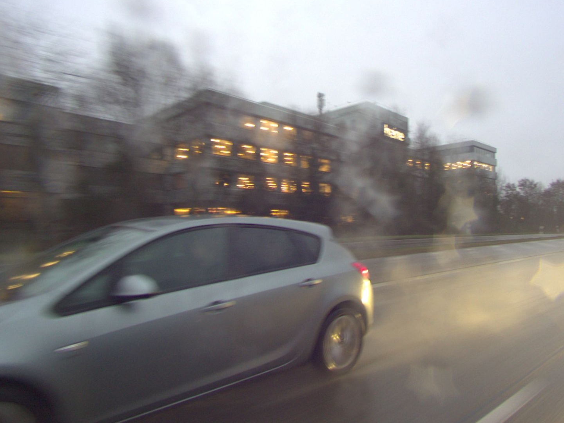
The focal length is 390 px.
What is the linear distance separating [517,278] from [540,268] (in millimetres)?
2214

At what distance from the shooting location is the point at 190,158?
21.1 m

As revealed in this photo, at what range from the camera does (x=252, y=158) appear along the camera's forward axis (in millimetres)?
23663

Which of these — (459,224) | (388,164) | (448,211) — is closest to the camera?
(388,164)

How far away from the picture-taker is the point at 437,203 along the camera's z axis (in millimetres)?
50383

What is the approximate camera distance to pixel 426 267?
1082cm

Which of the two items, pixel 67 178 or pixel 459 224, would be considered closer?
pixel 67 178

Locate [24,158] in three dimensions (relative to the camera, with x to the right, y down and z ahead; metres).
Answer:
(-11.64, -2.32, 17.86)

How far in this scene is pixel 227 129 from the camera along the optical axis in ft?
78.6

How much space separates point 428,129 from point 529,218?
3892 cm

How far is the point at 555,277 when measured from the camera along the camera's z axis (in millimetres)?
9064

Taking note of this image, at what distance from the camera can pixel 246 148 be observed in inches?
899

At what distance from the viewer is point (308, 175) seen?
33854 millimetres

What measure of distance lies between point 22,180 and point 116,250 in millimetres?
16129

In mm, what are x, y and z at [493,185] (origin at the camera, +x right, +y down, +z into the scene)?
(30060, -3567, 54614)

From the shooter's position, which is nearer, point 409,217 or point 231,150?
point 231,150

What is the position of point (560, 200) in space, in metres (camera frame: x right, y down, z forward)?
(55.82, -2.19, 76.90)

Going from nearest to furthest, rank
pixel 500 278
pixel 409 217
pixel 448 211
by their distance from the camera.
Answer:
pixel 500 278 < pixel 409 217 < pixel 448 211

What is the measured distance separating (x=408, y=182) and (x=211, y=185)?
2443 cm

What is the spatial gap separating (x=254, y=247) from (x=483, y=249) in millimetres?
15837

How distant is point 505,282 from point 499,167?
55.7m

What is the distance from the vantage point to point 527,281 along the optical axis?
8563 millimetres

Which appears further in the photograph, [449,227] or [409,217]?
[449,227]
